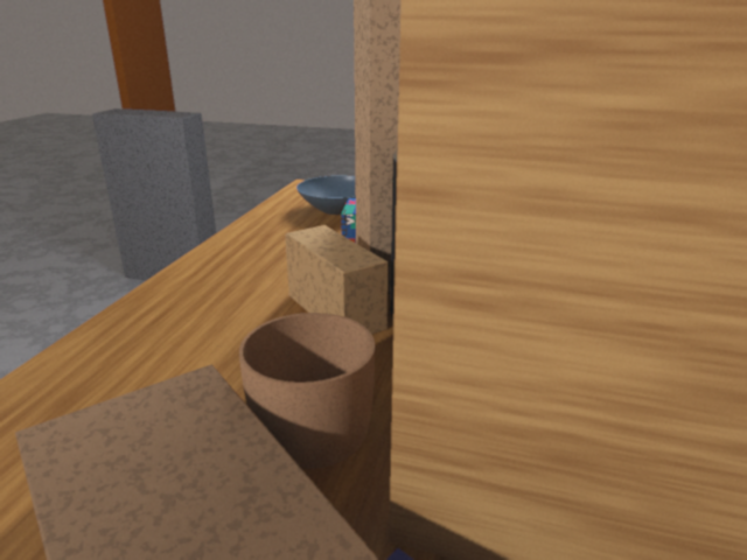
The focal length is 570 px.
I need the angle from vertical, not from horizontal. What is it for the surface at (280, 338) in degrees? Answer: 1
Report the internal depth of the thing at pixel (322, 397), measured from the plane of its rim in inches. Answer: 1.7
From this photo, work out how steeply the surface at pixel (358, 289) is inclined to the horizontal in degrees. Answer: 90
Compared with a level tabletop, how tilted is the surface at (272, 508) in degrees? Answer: 0
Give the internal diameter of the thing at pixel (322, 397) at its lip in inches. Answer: 2.2
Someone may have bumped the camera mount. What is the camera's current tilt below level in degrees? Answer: 25
